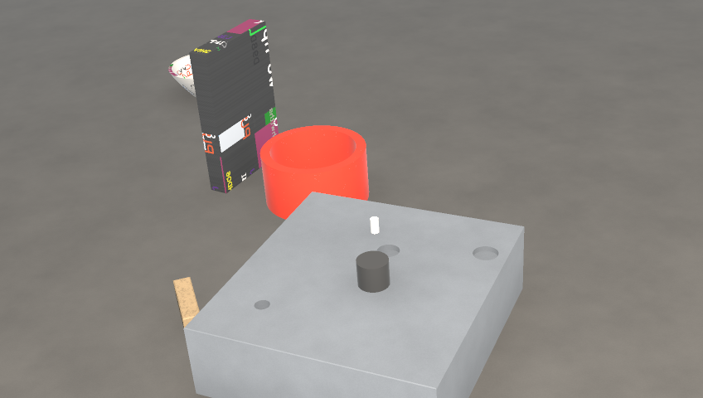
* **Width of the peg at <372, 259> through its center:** 0.02 metres
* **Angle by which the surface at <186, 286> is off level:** 0 degrees
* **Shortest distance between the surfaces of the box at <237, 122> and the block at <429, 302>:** 0.13 metres
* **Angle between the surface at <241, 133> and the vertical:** 0 degrees
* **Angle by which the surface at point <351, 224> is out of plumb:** 90 degrees
